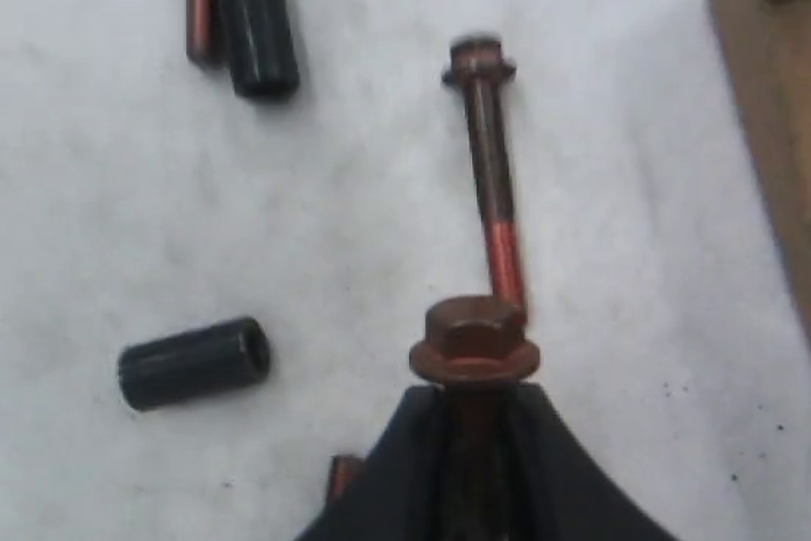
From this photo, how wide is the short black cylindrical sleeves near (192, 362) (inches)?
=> 0.7 inches, roughly.
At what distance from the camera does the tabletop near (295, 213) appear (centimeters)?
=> Estimated at 20.5 centimeters.
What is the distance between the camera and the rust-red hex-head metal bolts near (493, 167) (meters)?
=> It's 0.191 meters away.
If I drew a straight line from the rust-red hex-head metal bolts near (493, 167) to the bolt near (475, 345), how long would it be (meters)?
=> Looks like 0.095 meters.
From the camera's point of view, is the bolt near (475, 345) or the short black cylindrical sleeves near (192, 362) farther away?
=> The farther one is the short black cylindrical sleeves.
